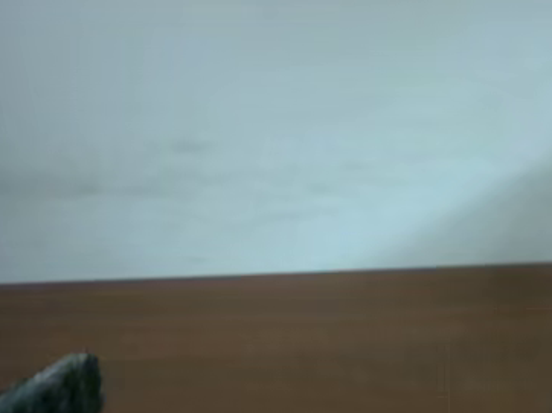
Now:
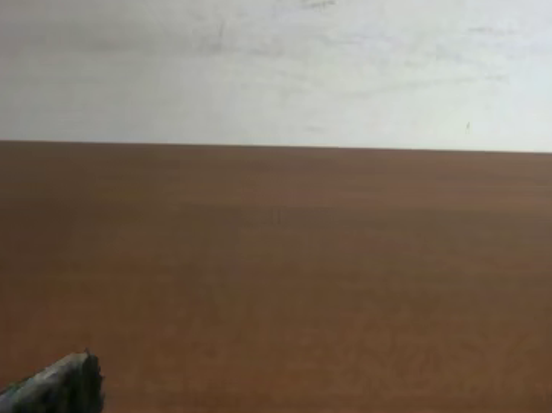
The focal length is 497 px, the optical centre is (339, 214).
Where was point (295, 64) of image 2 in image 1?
[174, 202]
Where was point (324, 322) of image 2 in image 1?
out of view
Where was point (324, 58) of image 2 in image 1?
[203, 195]
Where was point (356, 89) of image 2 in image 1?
[236, 221]
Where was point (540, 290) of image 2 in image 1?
out of view
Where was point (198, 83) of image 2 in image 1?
[75, 221]
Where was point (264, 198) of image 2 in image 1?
[142, 348]
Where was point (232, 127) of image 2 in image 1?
[113, 261]
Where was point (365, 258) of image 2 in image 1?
out of view
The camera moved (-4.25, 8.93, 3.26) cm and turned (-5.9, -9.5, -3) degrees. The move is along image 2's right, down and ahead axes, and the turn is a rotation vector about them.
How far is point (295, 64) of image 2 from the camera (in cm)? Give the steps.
Match in image 1: (174, 202)
Lens distortion: small
Corrected for the turn = (174, 202) rotated by (5.9, 9.5, 3) degrees = (263, 146)
Disparity in y = 146 - 64 = 82 px
Pixels from centre = 146 - 214 = -68 px
Depth = (focal length * move down - pixels from centre * move ahead) / disparity = (497 * 8.93 - (-68) * 3.26) / 82 = (4438.21 - (-221.68)) / 82 = 4659.89 / 82 = 56.8 cm
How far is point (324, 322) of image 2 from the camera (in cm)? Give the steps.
Match in image 1: out of view, so can't triangulate
Depth: about 35.1 cm
